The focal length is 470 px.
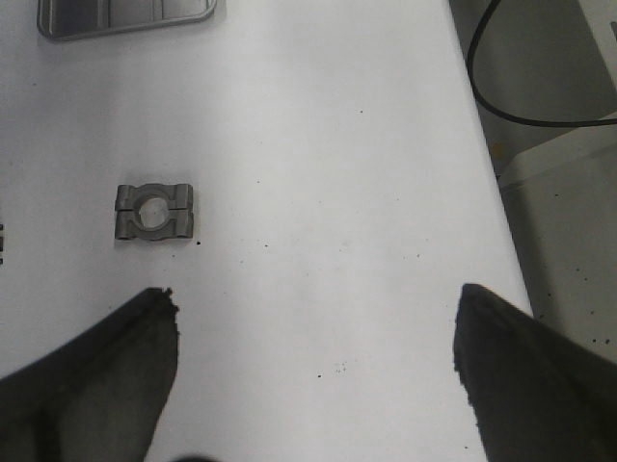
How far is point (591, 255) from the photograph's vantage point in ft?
2.108

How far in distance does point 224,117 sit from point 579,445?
32.5cm

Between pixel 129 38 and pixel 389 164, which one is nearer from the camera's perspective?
pixel 389 164

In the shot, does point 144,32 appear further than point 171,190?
Yes

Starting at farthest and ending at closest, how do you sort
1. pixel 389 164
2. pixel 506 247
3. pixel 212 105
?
1. pixel 212 105
2. pixel 389 164
3. pixel 506 247

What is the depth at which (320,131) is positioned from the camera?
13.76 inches

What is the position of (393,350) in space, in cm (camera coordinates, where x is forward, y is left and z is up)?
(30.4, -5.4, -9.1)

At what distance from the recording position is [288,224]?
0.332 m

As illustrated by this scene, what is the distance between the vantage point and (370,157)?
1.119 feet

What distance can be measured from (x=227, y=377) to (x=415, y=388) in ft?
0.394

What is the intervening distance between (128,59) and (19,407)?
36.1 centimetres

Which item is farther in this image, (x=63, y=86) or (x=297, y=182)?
(x=63, y=86)

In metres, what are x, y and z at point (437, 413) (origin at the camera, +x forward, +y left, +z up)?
(0.292, -0.078, -0.125)

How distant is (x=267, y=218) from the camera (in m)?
0.334

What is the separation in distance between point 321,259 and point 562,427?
0.254 m

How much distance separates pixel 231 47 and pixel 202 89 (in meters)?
0.041

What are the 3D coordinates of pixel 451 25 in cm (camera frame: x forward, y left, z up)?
(36.7, -11.0, 14.2)

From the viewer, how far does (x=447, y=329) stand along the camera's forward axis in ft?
1.002

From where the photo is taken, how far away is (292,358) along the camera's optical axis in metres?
0.307

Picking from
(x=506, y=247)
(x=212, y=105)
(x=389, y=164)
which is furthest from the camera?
(x=212, y=105)

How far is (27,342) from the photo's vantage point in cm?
32.1

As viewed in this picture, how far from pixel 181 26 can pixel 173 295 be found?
0.215 m

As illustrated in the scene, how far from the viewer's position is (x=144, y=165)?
352mm
